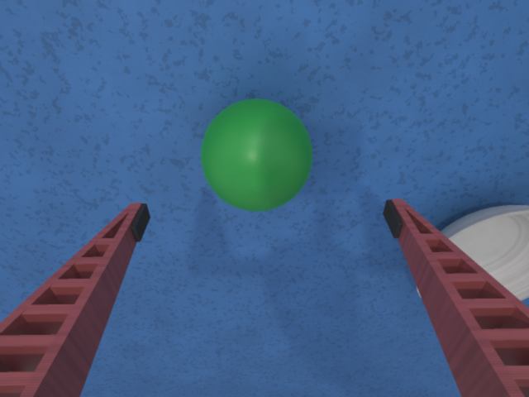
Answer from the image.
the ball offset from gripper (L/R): Left: 0.5 centimetres.
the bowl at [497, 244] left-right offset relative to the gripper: Right: 20.8 centimetres.
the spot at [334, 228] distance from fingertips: 15.4 centimetres.
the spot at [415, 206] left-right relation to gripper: Right.
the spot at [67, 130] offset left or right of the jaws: Left: 13.3 centimetres.
